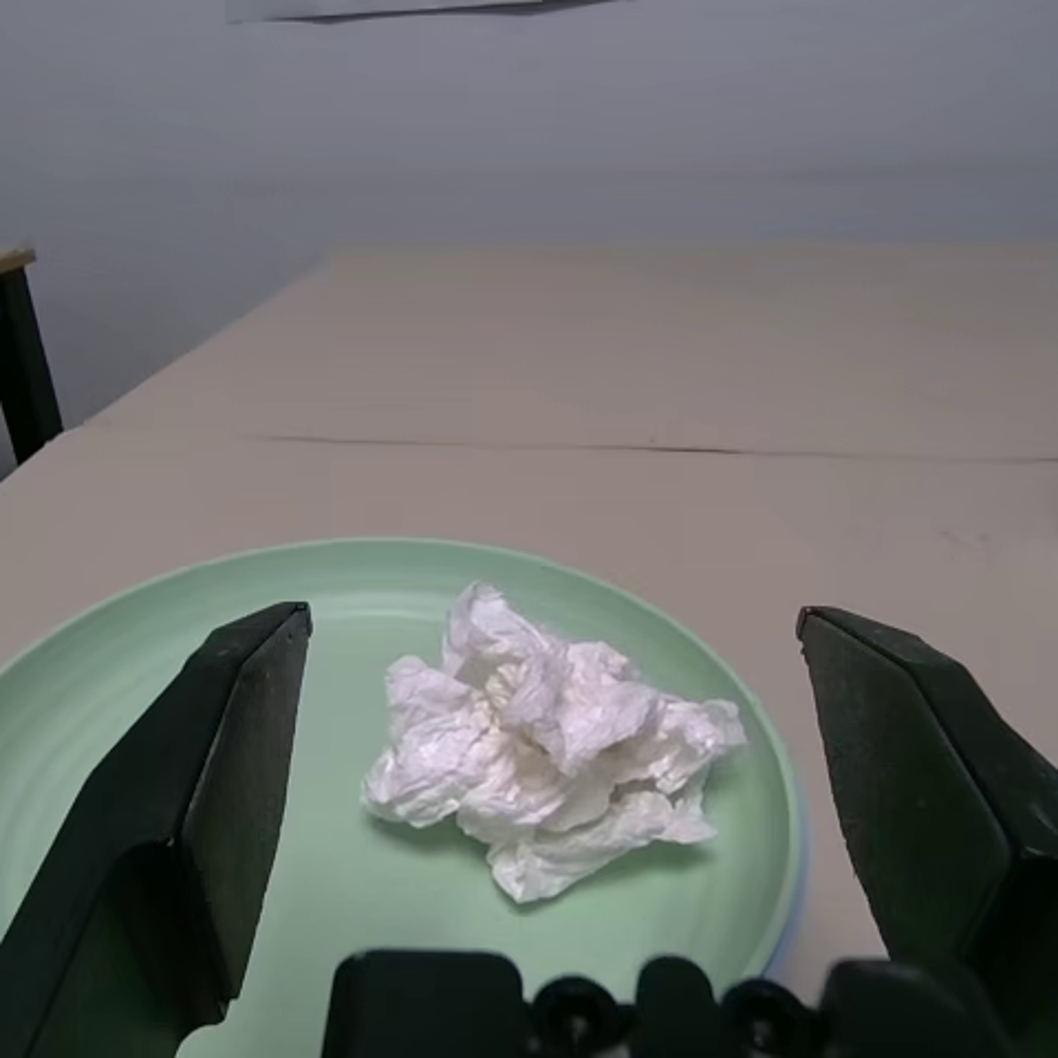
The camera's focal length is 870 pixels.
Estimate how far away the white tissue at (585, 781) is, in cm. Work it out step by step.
True size ~ 7.5 cm
Opposite edges: (386, 686), (702, 838)
Size in the image = sqrt((702 - 386)**2 + (838 - 686)**2) = 351 px
Depth = focal length * true size / size in the image = 870 * 7.5 / 351 = 18.6 cm
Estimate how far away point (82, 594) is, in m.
0.320
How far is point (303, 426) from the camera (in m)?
0.478
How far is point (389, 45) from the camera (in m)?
1.228
